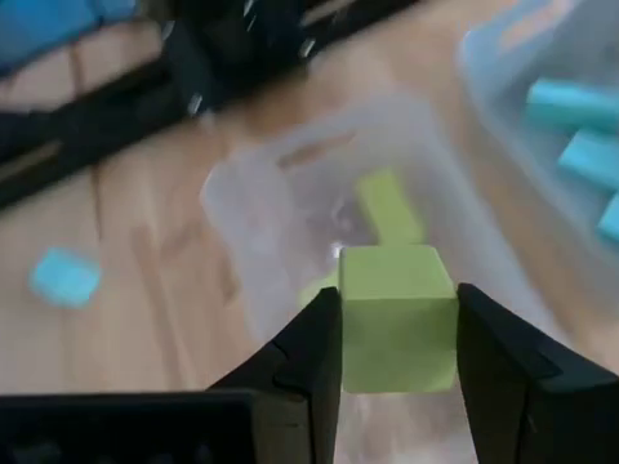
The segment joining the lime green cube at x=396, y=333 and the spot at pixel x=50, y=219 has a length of thirty-nine centimetres.
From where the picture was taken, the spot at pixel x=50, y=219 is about forty centimetres away.
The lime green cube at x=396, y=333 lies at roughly ten centimetres from the camera.
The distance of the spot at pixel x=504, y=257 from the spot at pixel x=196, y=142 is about twenty-eight centimetres.
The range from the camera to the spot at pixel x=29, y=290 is thirty-seven centimetres.
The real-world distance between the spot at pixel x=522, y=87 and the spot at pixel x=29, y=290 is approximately forty-three centimetres.
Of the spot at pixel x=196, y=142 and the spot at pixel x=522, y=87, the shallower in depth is the spot at pixel x=522, y=87.
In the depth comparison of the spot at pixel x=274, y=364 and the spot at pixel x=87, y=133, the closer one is the spot at pixel x=274, y=364.
